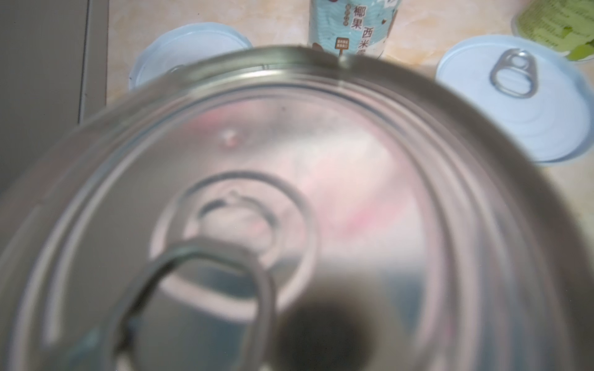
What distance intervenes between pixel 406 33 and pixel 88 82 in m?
0.298

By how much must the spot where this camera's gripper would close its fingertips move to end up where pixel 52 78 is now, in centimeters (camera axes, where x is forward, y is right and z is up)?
(5.6, -17.0, 11.7)

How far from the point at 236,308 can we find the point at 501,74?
0.571 ft

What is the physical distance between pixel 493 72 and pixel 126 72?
289 millimetres

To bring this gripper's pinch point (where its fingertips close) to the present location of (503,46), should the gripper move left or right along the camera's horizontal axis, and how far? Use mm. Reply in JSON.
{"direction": "right", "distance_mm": 122}

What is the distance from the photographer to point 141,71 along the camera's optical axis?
0.124m

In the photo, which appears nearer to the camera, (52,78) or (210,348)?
(210,348)

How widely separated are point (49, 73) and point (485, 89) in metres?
0.279

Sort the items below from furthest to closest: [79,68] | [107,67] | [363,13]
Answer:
[107,67] > [79,68] > [363,13]

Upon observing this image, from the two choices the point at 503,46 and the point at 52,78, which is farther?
the point at 52,78

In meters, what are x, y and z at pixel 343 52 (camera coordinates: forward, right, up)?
(0.177, 0.047, 0.098)

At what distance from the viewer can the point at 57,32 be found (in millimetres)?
166

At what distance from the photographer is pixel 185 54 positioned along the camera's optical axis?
128mm

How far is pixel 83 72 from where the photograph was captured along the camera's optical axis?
18.0 cm

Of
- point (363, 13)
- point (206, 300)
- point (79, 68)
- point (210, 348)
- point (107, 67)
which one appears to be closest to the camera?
point (210, 348)

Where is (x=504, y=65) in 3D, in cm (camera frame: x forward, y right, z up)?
(11.2, 11.7, 5.6)

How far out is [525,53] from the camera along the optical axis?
0.373ft

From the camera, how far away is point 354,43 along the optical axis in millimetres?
168

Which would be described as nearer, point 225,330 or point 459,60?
point 225,330

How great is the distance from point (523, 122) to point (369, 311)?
11.3 centimetres

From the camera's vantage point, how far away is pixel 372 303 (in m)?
0.082

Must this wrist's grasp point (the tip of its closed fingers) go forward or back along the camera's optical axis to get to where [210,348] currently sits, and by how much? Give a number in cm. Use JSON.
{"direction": "back", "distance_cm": 2.6}

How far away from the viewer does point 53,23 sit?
6.48 inches

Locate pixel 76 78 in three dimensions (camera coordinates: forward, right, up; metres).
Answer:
(0.171, -0.174, 0.075)

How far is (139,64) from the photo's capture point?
12.4cm

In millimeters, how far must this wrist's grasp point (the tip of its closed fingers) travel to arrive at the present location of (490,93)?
139
